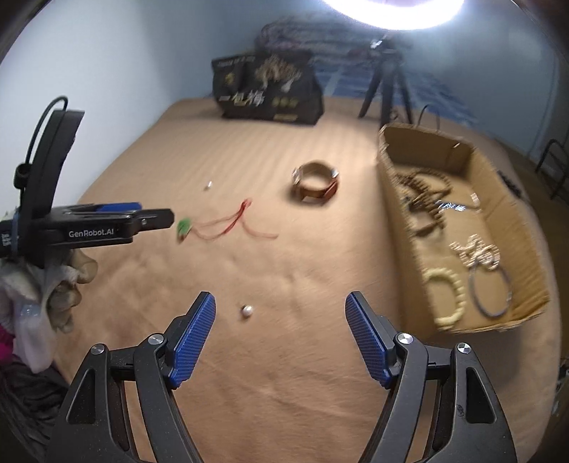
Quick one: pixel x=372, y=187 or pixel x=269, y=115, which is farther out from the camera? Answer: pixel x=269, y=115
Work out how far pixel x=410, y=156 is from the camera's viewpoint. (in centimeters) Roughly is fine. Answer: ~27cm
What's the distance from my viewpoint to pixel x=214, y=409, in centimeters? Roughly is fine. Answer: ~13cm
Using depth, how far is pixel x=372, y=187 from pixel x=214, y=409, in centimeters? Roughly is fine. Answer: ~30cm
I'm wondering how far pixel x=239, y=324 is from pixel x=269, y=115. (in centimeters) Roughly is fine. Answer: ~39cm
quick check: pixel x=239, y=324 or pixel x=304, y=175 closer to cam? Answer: pixel x=239, y=324
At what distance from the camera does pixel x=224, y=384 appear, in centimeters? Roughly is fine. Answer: ~15cm
